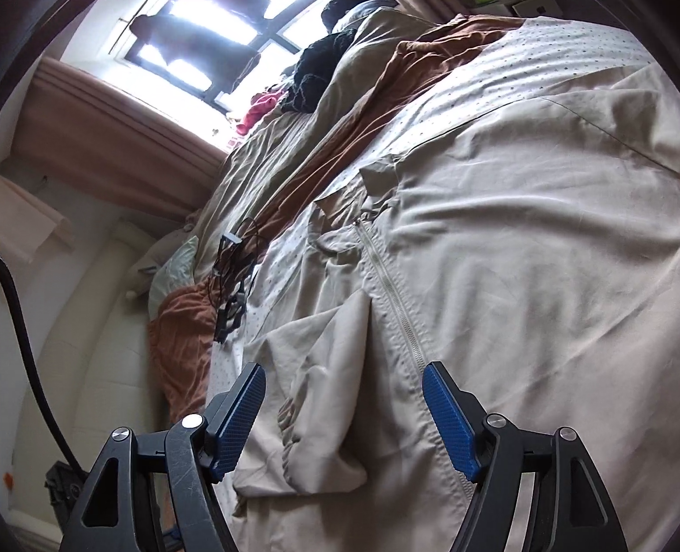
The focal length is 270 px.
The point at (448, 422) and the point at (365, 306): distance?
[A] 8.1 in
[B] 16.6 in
[A] 8.1 in
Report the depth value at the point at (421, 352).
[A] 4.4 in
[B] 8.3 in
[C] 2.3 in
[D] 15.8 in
[B] 8.3 in
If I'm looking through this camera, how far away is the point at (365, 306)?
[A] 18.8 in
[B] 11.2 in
[B] 11.2 in
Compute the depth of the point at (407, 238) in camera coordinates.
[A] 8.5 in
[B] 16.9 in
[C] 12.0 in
[C] 12.0 in
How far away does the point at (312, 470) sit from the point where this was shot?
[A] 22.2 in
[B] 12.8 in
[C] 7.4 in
[C] 7.4 in
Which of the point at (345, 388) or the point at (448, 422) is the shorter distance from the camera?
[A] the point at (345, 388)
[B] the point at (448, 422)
[B] the point at (448, 422)
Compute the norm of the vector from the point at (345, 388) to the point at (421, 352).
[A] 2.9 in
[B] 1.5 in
[A] 2.9 in
